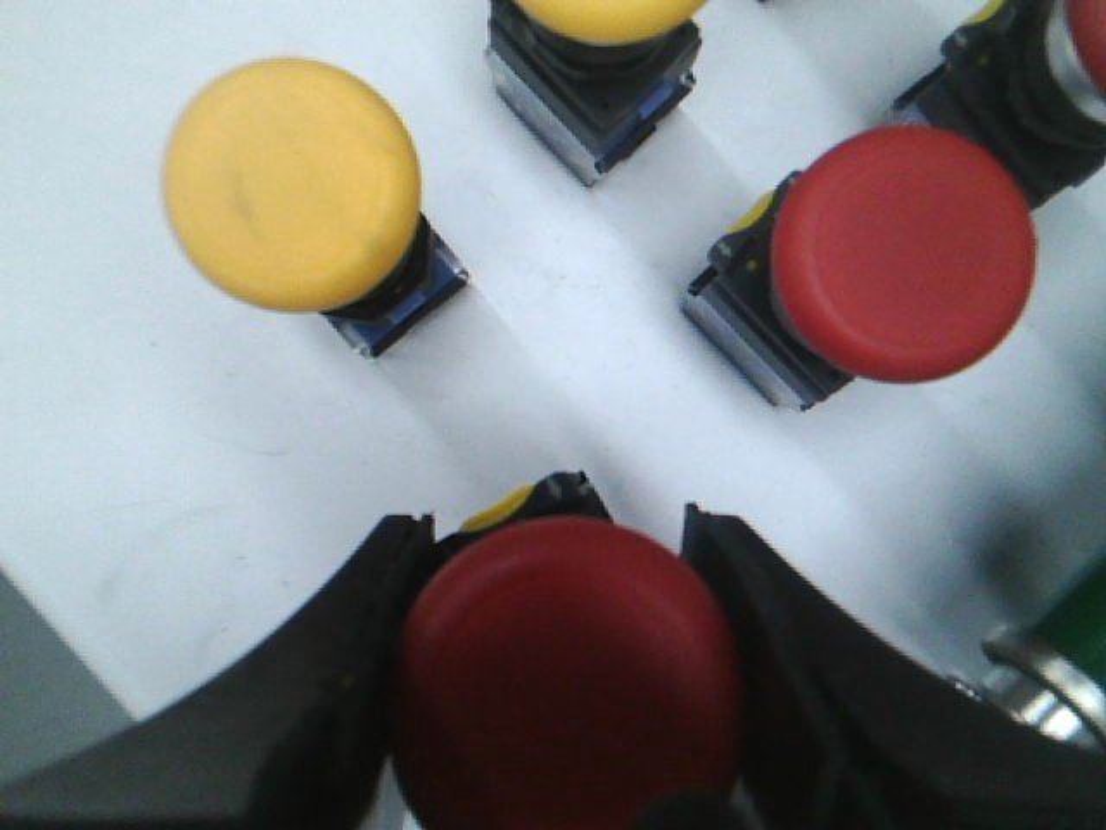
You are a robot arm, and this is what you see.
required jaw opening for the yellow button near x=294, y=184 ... 38 mm
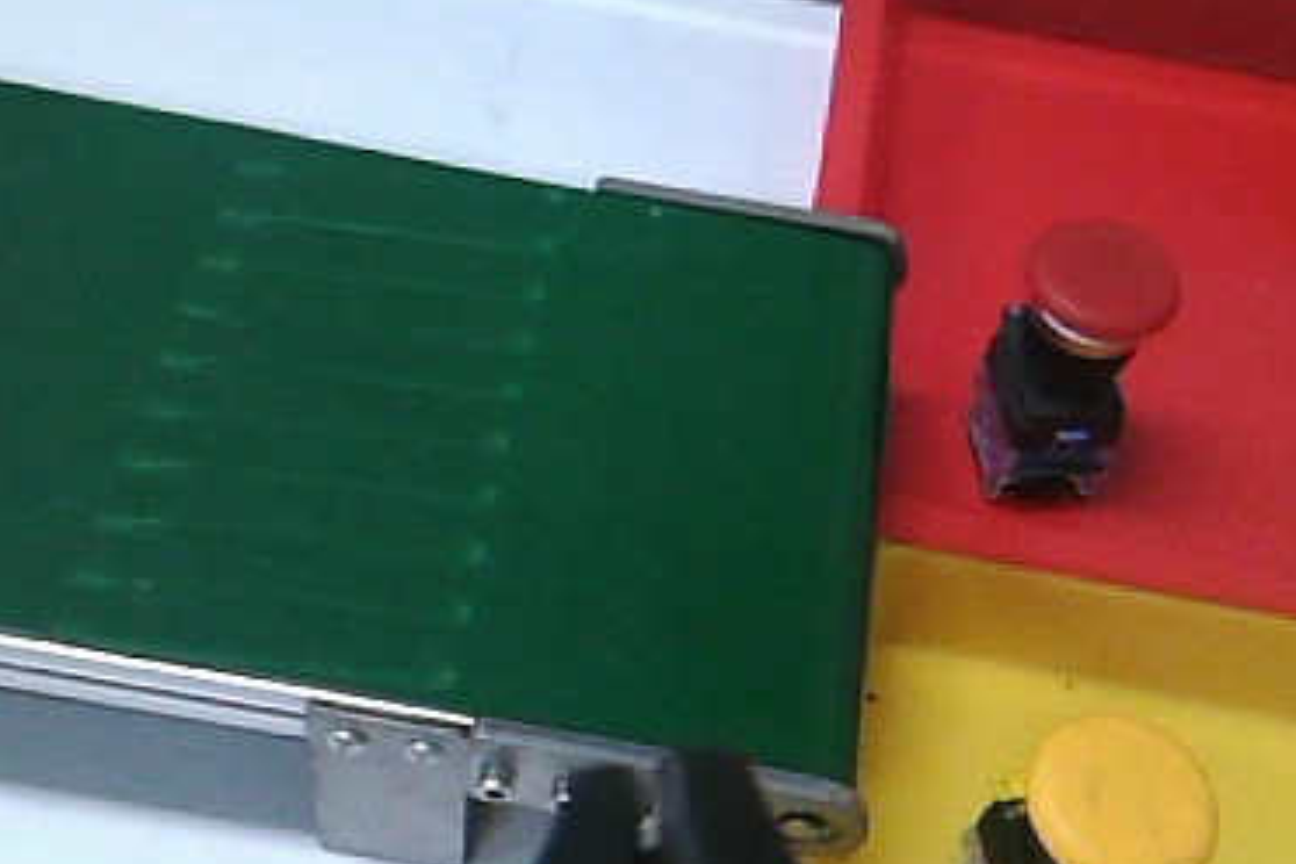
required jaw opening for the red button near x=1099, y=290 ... 37 mm
